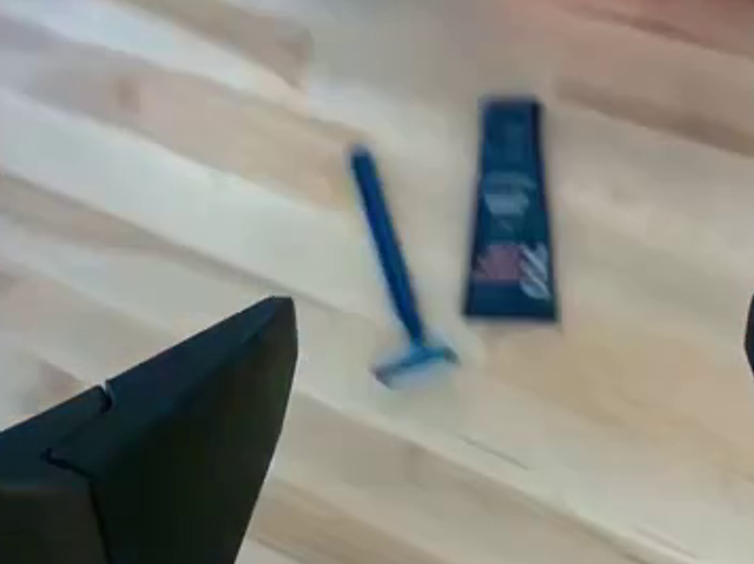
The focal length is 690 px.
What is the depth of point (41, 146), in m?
0.394
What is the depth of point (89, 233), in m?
0.381
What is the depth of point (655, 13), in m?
0.322
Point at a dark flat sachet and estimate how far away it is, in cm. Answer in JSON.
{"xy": [510, 210], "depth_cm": 31.0}
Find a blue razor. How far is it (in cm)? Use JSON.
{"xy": [387, 267], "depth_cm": 33.4}
